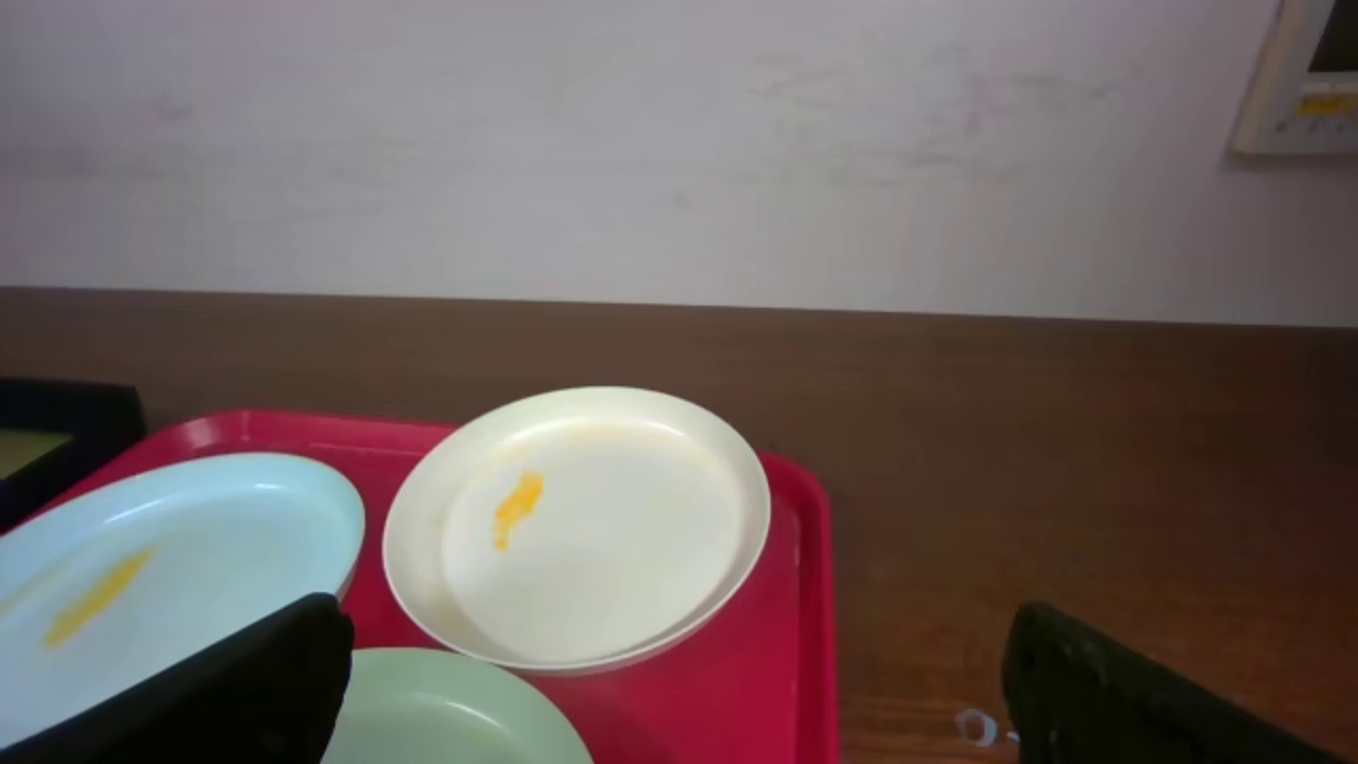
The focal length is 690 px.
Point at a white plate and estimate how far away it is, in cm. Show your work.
Position in the image: (629, 552)
Opposite edges: (387, 529), (767, 529)
Apparent size = 767 - 387 = 380 px
True size ~ 18.7 cm
Depth = focal length * true size / apparent size = 690 * 18.7 / 380 = 34.0 cm
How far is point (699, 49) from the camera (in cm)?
52.9
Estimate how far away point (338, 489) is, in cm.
36.9
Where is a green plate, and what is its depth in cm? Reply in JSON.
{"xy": [440, 707], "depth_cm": 26.7}
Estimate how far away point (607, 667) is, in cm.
28.1
